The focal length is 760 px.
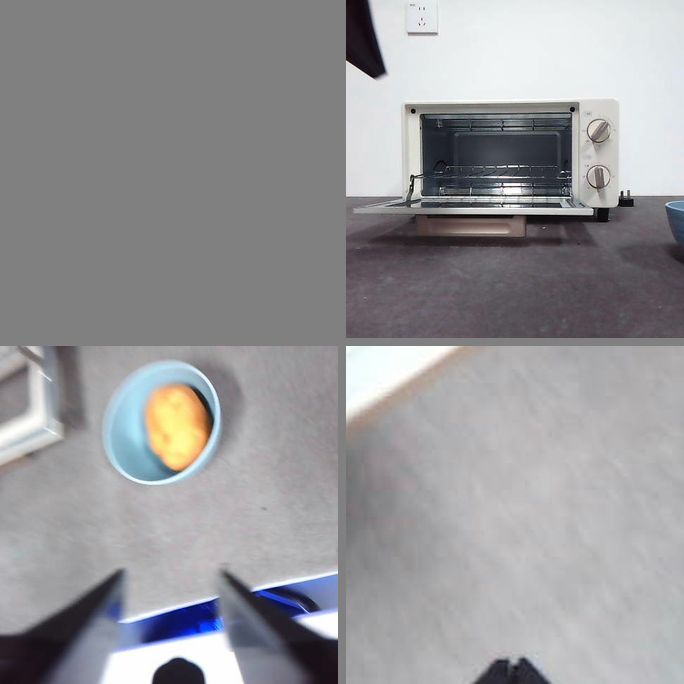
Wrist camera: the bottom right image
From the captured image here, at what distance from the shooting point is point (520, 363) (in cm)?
34.4

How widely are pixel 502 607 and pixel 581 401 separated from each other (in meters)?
0.100

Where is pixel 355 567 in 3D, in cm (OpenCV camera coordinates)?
(-6.6, 2.2, 31.3)

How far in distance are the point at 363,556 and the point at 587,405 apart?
0.391ft

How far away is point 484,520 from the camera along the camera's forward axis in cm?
32.3

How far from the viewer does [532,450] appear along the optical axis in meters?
0.333

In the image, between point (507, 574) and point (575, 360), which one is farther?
point (575, 360)

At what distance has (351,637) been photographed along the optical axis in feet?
1.001

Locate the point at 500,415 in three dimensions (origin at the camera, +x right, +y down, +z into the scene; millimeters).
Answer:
(-6, -44, 336)

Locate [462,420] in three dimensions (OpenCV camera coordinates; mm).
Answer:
(-23, -42, 334)

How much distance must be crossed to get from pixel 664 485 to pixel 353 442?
0.137 metres

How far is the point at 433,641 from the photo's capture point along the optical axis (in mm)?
308

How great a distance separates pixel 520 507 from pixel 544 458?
25 millimetres

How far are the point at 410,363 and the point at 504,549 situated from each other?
86mm

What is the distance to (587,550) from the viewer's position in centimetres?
32.3

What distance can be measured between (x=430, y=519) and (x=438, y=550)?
0.047ft

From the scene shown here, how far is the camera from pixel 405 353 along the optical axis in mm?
289

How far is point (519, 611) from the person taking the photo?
31.4 centimetres

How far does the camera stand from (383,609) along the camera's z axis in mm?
309

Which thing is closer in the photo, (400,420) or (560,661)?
(560,661)
